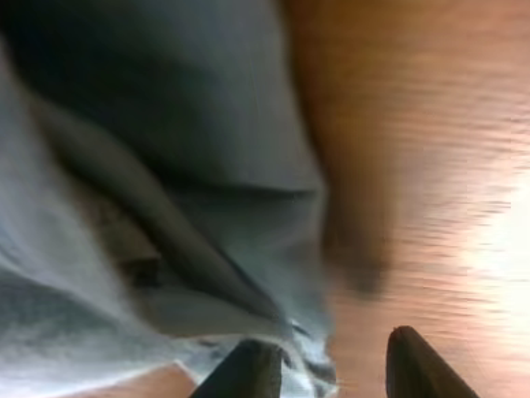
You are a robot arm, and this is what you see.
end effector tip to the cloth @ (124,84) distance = 7 cm.
